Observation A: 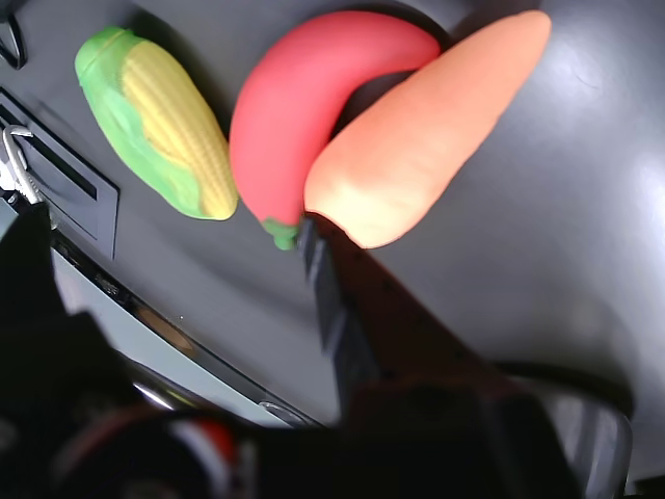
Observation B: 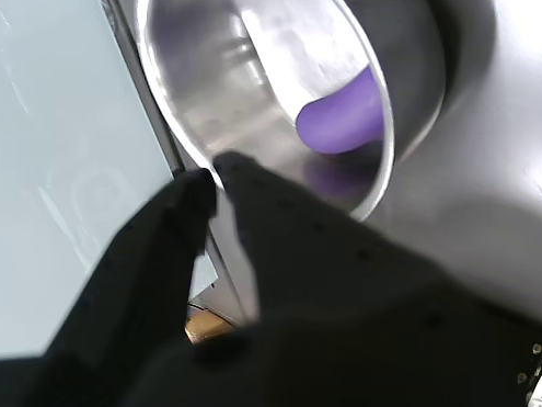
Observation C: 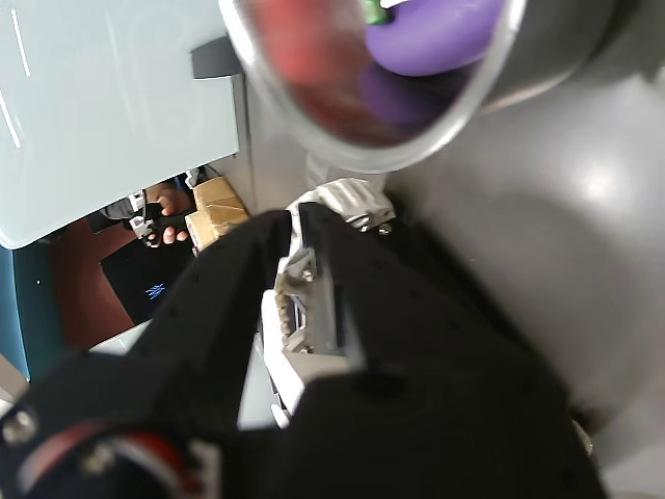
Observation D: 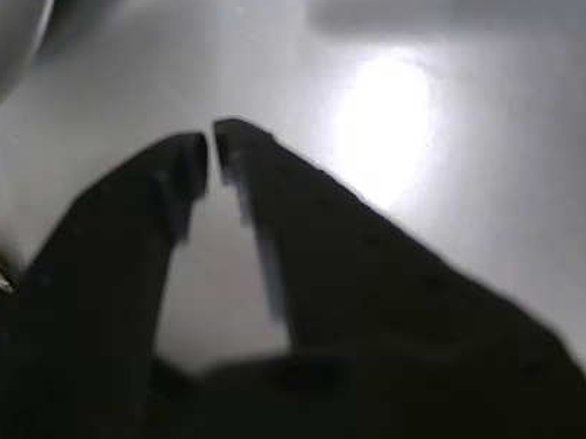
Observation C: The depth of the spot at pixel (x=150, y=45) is 0.42 meters.
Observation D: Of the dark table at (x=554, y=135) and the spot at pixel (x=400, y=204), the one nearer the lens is the dark table at (x=554, y=135).
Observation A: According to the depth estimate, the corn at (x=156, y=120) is 0.19 meters from the camera.
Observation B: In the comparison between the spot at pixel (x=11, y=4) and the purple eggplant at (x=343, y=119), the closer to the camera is the purple eggplant at (x=343, y=119).
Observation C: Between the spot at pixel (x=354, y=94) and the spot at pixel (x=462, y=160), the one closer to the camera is the spot at pixel (x=354, y=94).
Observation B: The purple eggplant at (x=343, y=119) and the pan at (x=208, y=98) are 0.11 meters apart.
